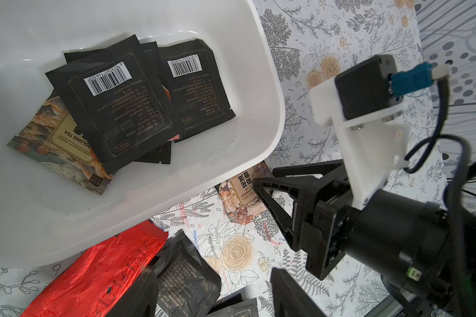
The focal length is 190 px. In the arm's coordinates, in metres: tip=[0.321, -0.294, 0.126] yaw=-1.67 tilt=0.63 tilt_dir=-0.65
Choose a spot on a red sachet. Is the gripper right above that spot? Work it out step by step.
Red sachet: at (73, 304)
Spot straight below the gripper: (171, 227)
Gap right in the image: about -0.079 m
Gap up in the image: about -0.042 m
Image right, in the arm's axes = (cos(yaw), sin(yaw)) = (cos(-1.67), sin(-1.67)) = (-0.099, -0.995)
Image up, in the arm's axes = (-sin(yaw), cos(yaw)) = (0.995, -0.099)
Move = gap right * image right + gap up * image up = -0.079 * (-0.099, -0.995) + (-0.042) * (0.995, -0.099) = (-0.034, 0.083) m
Target = tip + move = (0.321, -0.294) + (-0.034, 0.083) = (0.287, -0.211) m
Length of the move = sqrt((-0.034)^2 + 0.083^2) = 0.090 m
Lined up (within 0.02 m)? 0.090 >= 0.02, so no
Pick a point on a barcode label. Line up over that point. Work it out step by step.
Barcode label: at (108, 79)
Spot straight below the gripper: (171, 227)
Gap right in the image: about -0.059 m
Gap up in the image: about 0.128 m
Image right, in the arm's axes = (cos(yaw), sin(yaw)) = (cos(-1.67), sin(-1.67)) = (-0.099, -0.995)
Image up, in the arm's axes = (-sin(yaw), cos(yaw)) = (0.995, -0.099)
Move = gap right * image right + gap up * image up = -0.059 * (-0.099, -0.995) + 0.128 * (0.995, -0.099) = (0.133, 0.046) m
Target = tip + move = (0.321, -0.294) + (0.133, 0.046) = (0.454, -0.248) m
Length of the move = sqrt(0.133^2 + 0.046^2) = 0.141 m
Already lined up (within 0.02 m)? 0.141 >= 0.02, so no
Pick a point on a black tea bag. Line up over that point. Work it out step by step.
Black tea bag: at (187, 59)
Spot straight below the gripper: (171, 227)
Gap right in the image: about 0.013 m
Gap up in the image: about 0.165 m
Image right, in the arm's axes = (cos(yaw), sin(yaw)) = (cos(-1.67), sin(-1.67)) = (-0.099, -0.995)
Image up, in the arm's axes = (-sin(yaw), cos(yaw)) = (0.995, -0.099)
Move = gap right * image right + gap up * image up = 0.013 * (-0.099, -0.995) + 0.165 * (0.995, -0.099) = (0.163, -0.029) m
Target = tip + move = (0.321, -0.294) + (0.163, -0.029) = (0.484, -0.323) m
Length of the move = sqrt(0.163^2 + (-0.029)^2) = 0.166 m
Already lined up (within 0.02 m)? 0.166 >= 0.02, so no
